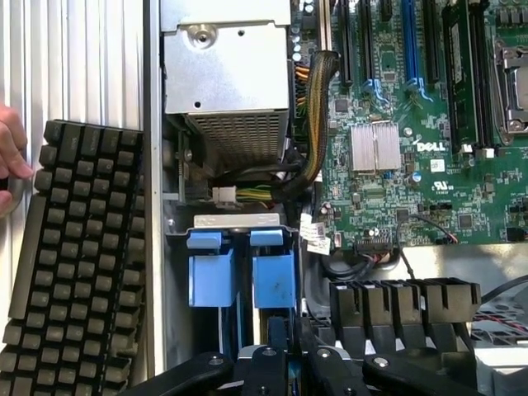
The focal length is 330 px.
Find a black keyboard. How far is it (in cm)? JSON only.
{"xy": [76, 309], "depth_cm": 29.6}
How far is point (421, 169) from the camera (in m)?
0.308
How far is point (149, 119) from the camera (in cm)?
16.1
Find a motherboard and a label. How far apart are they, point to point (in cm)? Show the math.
Motherboard: pixel (427, 140), depth ≈ 31.0 cm
Label: pixel (319, 247), depth ≈ 24.9 cm
Gap across the image ≈ 14.8 cm
Depth gap = 31.0 - 24.9 = 6.1 cm
Total distance = √(gap across the image² + depth gap²) = √(14.8² + 6.1²) = 16.0 cm
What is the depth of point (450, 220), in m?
0.304
